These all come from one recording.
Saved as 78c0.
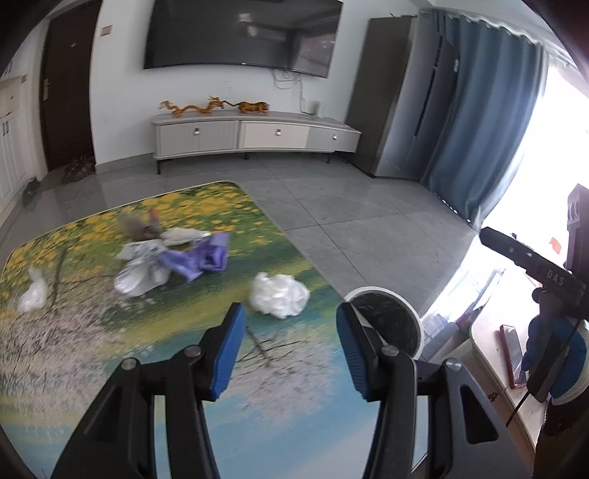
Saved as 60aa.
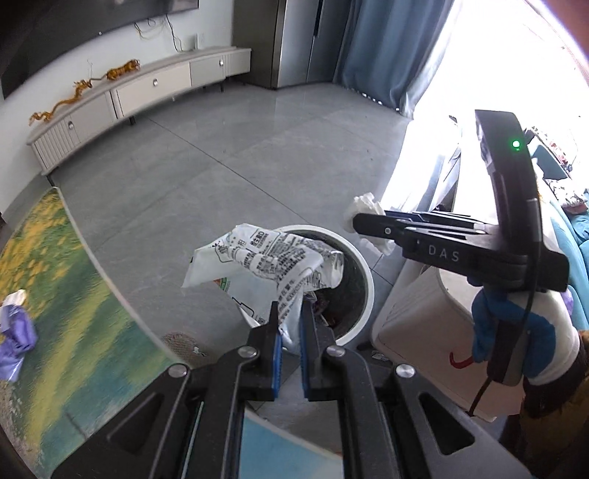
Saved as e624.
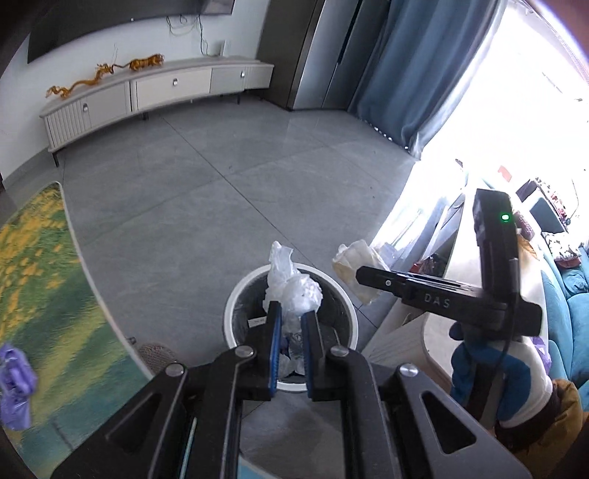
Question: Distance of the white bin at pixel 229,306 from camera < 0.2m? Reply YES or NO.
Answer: NO

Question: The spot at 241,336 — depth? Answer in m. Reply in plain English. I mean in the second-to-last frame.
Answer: I'd say 0.57m.

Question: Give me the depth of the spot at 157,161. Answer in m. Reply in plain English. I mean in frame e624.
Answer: About 0.96m.

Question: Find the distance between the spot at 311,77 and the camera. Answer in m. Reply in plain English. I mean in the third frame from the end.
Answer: It's about 1.63m away.

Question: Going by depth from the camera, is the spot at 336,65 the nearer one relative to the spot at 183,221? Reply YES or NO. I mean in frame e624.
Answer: NO

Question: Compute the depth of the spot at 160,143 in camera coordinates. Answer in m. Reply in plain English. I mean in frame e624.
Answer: Its depth is about 1.06m.

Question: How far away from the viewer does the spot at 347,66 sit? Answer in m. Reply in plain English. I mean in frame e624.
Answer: The spot at 347,66 sits about 1.55m away.

